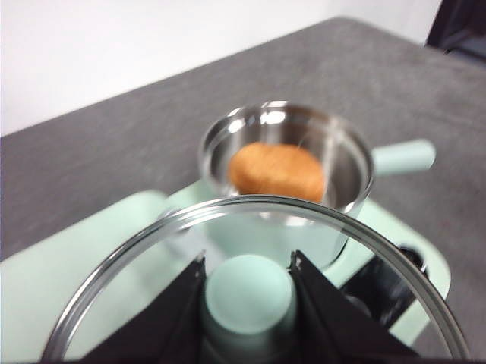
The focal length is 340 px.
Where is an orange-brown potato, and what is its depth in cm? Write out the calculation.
Location: (284, 170)
Edges: (229, 165), (324, 175)
Size in pixels = sqrt((324 - 229)^2 + (175 - 165)^2) = 96 px
Real size: about 8.7 cm
Distance = focal length * real size / size in pixels = 340 * 8.7 / 96 = 30.8 cm
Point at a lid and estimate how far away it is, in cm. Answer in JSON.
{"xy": [380, 277], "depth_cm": 32.0}
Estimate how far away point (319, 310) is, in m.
0.084
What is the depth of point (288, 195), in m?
0.298
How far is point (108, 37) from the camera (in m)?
0.556
